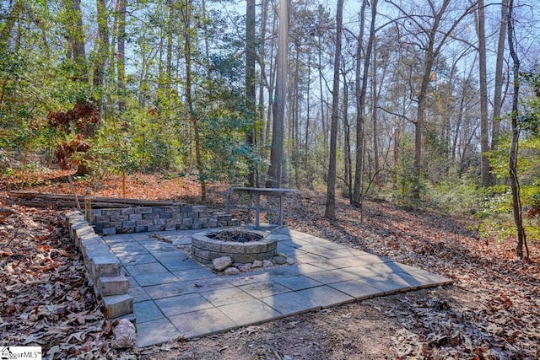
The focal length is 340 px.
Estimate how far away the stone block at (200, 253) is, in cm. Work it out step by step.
Endpoints: (192, 253), (212, 259)
Real size ≈ 27.5 cm
Size in the image = √((212 − 192)² + (259 − 253)²) = 21 px
Distance = focal length × real size ÷ size in the image = 340 × 27.5 ÷ 21 = 445.2 cm
